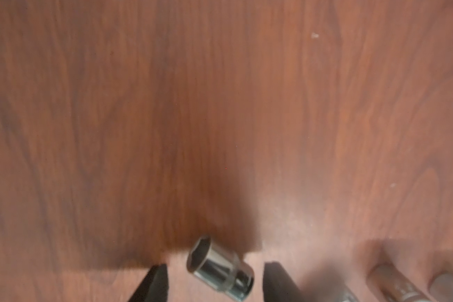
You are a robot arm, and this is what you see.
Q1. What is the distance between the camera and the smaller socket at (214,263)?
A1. 90 mm

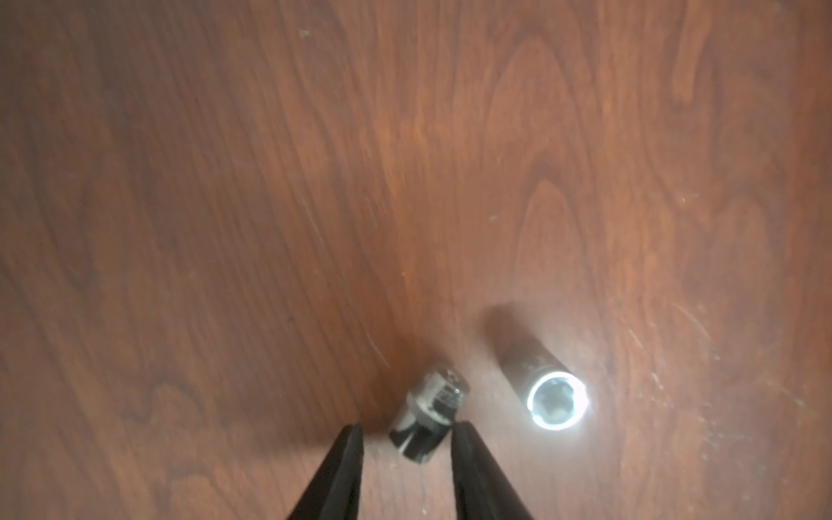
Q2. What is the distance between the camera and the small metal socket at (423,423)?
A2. 90 mm

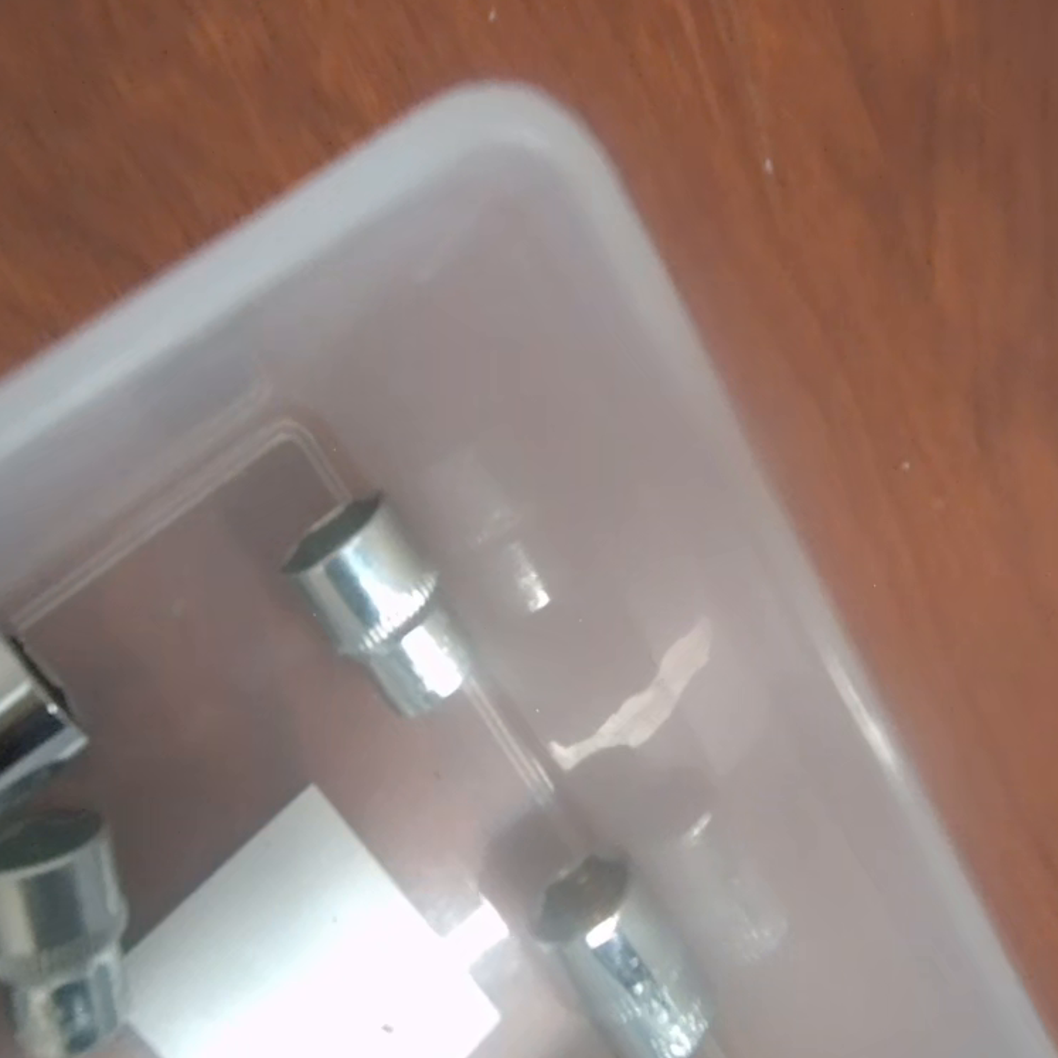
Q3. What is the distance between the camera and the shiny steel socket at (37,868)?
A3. 103 mm

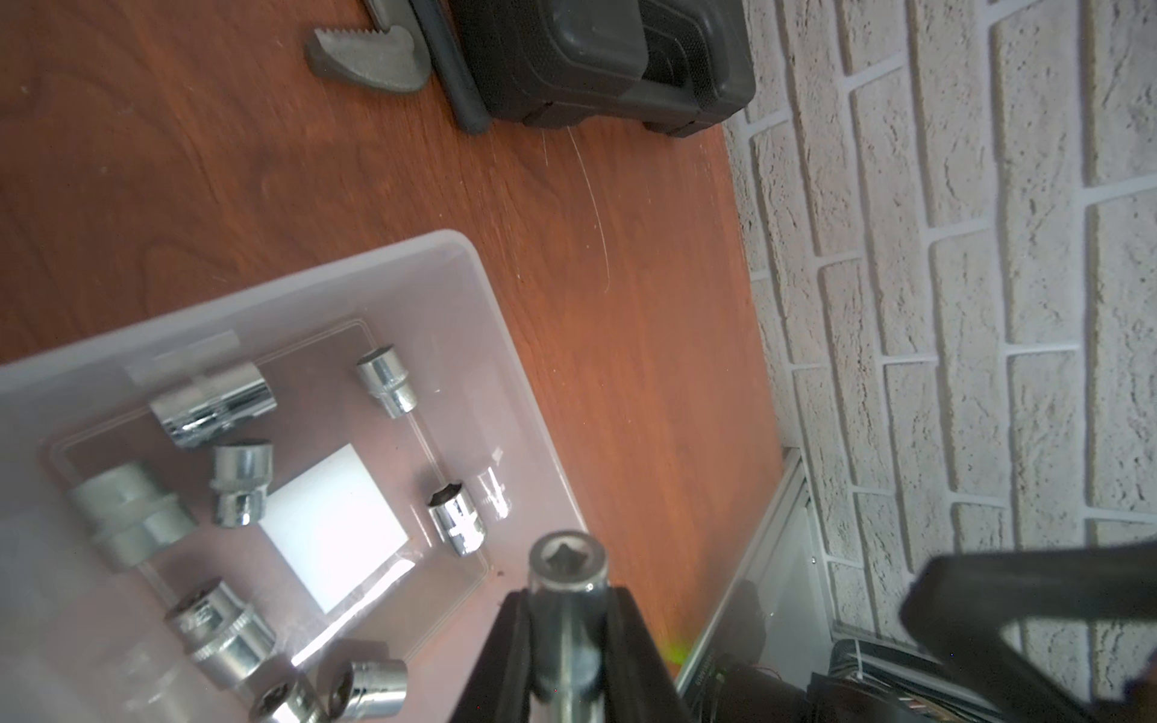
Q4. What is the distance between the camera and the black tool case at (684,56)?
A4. 265 mm

